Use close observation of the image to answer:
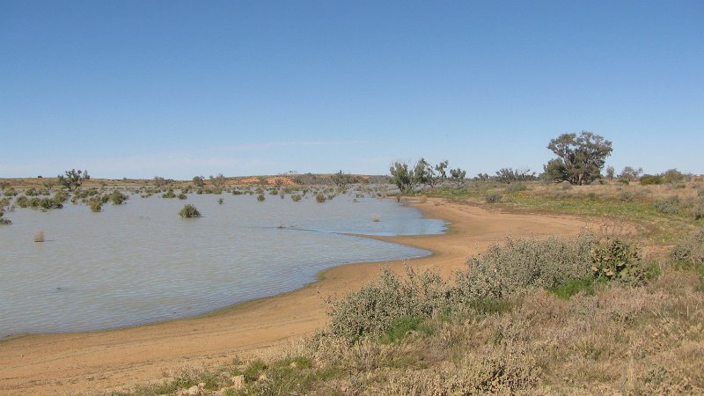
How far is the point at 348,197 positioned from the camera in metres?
69.2

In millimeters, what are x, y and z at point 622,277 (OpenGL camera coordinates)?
(4893, -1440, -8852)

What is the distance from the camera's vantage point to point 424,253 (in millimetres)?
20672

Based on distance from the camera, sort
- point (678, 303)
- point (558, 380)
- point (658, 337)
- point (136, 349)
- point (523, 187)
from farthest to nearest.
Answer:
point (523, 187), point (136, 349), point (678, 303), point (658, 337), point (558, 380)

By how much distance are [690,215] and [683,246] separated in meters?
19.6

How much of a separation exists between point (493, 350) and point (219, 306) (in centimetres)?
841

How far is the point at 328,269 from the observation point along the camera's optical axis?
1706 cm

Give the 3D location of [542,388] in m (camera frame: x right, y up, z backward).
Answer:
(1.89, -1.89, -4.87)

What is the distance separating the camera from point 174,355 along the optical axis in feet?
27.1

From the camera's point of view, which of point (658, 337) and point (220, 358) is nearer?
point (658, 337)

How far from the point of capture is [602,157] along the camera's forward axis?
7556 centimetres

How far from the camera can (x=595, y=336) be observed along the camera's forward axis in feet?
19.9

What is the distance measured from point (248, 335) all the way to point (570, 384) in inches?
242

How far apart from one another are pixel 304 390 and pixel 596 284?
6059mm

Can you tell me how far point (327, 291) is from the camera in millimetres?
13602

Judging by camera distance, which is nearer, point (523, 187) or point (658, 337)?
point (658, 337)

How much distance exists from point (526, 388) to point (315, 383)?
2262 mm

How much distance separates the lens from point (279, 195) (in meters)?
74.1

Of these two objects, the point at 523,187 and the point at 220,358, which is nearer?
the point at 220,358

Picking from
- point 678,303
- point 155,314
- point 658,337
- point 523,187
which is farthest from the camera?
point 523,187

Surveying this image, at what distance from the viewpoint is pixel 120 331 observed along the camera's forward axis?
10.2m

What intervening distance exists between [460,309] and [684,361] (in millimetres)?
2934

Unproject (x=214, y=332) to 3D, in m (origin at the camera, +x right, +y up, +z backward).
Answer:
(-2.75, -2.68, -9.78)
